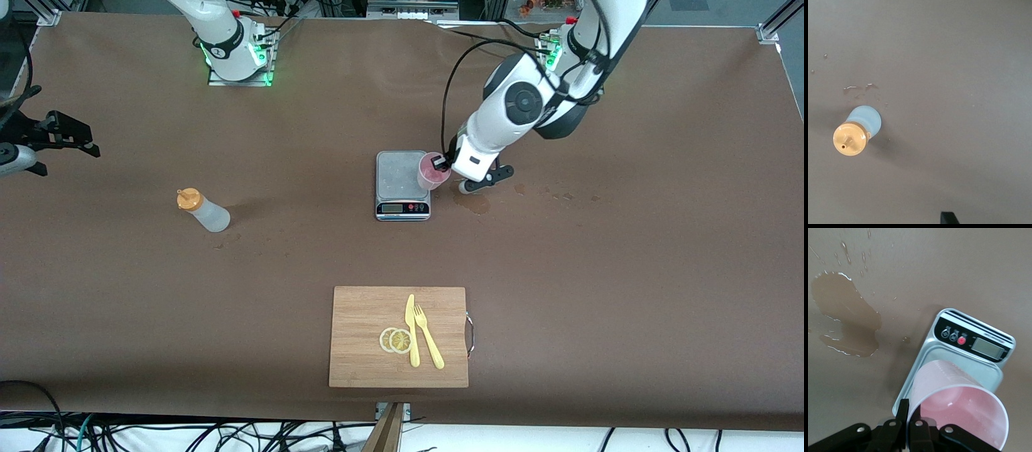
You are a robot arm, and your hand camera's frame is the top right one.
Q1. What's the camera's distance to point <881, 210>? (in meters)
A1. Relative to the camera, point <881, 210> sits at a depth of 0.585 m.

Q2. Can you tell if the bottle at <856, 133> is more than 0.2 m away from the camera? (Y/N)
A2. Y

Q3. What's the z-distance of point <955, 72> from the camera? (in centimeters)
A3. Looking through the camera, point <955, 72> is about 54.7 cm away.

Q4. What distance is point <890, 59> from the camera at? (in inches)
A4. Point <890, 59> is at a depth of 21.1 in.

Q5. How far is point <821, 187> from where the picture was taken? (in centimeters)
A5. The estimated depth of point <821, 187> from the camera is 57.1 cm.

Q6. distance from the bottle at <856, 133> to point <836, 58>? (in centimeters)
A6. The actual distance between the bottle at <856, 133> and point <836, 58> is close to 21.3 cm.

